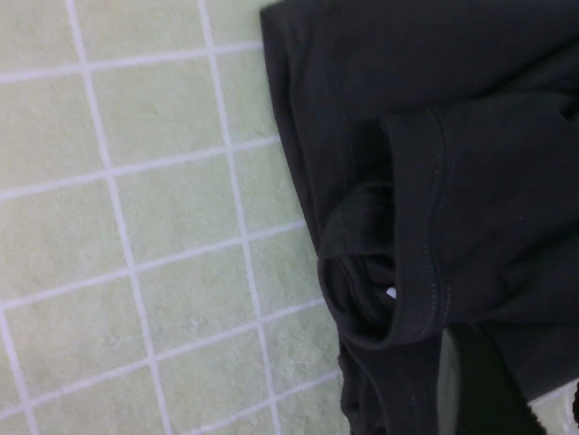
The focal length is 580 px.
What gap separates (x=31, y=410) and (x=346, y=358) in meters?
0.13

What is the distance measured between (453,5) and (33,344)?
0.751ft

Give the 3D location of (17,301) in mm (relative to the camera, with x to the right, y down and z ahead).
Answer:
(-99, 31, 218)

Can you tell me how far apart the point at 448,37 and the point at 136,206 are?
160 millimetres

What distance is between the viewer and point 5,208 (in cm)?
21.2

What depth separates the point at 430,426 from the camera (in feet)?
0.86

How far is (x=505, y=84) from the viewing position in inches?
11.37

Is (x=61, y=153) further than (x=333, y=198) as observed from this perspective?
No

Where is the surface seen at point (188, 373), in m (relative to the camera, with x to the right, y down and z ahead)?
(-0.043, 0.067, 0.252)

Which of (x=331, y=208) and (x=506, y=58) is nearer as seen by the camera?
(x=331, y=208)

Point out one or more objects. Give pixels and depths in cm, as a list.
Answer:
- sleeve cuff [422,228]: 24.7 cm

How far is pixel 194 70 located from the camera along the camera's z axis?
0.766ft

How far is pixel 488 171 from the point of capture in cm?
26.2

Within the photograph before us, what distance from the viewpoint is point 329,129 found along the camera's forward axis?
0.832 ft

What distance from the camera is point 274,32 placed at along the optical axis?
239mm

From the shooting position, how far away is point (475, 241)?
0.867 feet

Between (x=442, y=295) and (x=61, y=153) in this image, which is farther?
(x=442, y=295)
